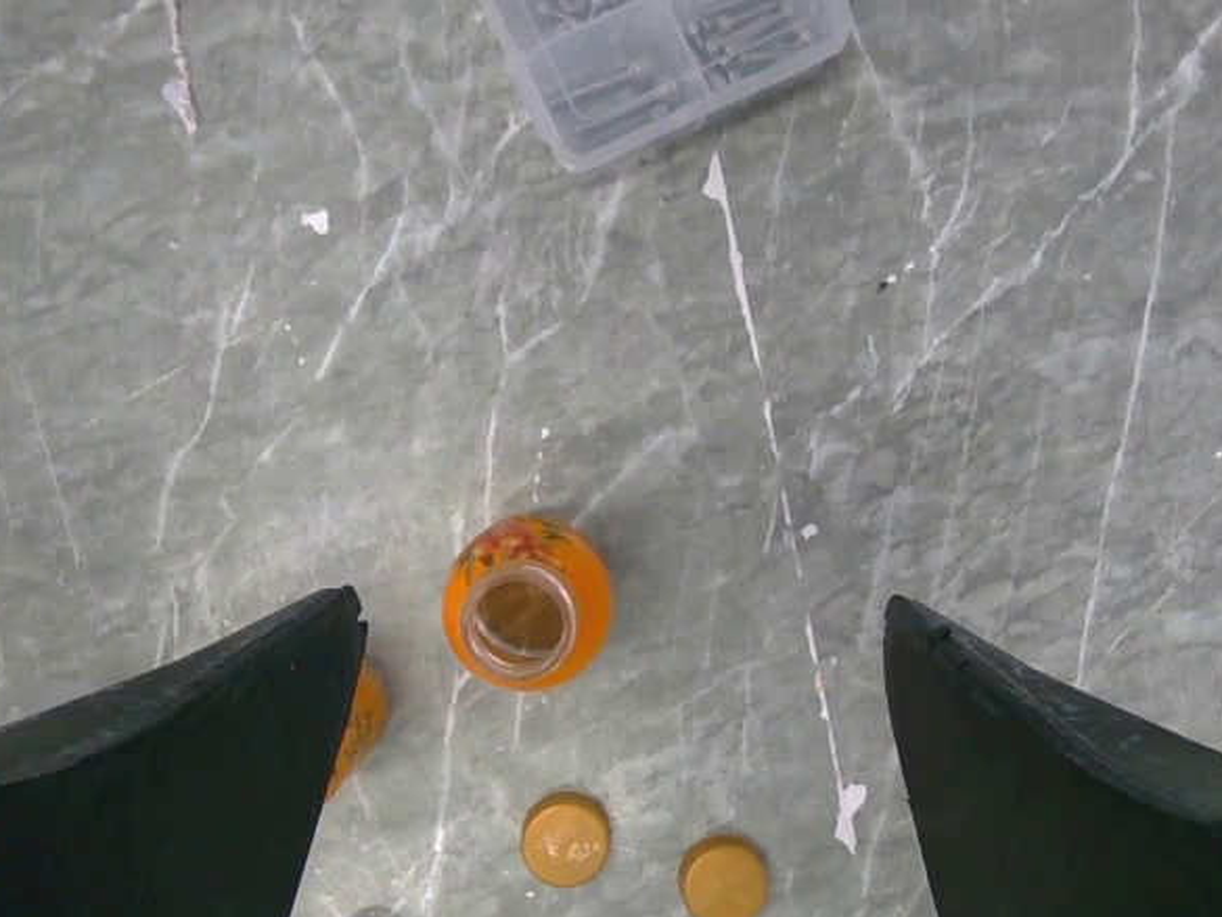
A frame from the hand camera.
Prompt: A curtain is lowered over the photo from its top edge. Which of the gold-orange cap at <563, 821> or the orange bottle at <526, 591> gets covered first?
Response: the orange bottle

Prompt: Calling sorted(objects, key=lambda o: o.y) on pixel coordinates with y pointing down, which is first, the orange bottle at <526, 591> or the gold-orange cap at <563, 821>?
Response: the orange bottle

